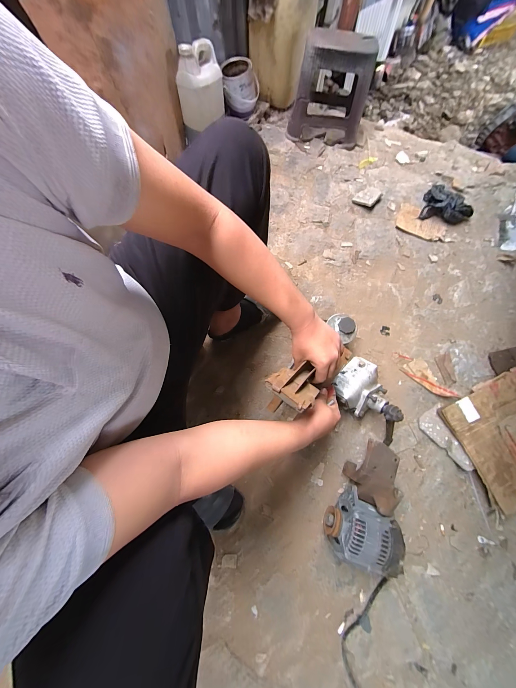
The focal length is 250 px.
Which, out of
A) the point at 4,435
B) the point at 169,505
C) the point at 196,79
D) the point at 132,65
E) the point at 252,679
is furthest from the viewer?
the point at 196,79

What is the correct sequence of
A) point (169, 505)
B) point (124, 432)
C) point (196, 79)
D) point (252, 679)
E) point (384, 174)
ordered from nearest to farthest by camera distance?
point (169, 505), point (124, 432), point (252, 679), point (196, 79), point (384, 174)

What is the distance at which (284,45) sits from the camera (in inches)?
40.10

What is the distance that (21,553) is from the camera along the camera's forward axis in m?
0.179

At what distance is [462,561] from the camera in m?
0.656

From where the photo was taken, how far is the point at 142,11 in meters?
0.721

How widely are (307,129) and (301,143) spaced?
0.208 feet

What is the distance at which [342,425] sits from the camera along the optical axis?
76.3 cm

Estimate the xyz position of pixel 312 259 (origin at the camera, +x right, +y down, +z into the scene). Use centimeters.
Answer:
(21.0, -32.7, 95.3)

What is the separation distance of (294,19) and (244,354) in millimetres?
1312

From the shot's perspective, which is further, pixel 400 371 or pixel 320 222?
pixel 320 222

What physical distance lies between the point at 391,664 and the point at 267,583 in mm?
330

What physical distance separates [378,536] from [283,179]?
1.266 meters

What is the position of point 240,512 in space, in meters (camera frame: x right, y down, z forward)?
(-0.047, 0.446, 0.650)

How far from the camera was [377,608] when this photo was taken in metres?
0.632

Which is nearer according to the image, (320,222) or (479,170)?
(320,222)

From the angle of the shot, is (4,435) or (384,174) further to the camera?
(384,174)

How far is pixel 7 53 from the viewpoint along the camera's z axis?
0.149 meters

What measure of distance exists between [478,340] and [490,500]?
0.495 meters

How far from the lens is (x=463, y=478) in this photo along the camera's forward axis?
0.717 m

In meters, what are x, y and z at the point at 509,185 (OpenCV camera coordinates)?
(1.091, -0.688, 1.068)

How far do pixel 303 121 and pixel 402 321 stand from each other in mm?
987

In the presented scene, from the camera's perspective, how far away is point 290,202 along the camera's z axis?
103.2 cm
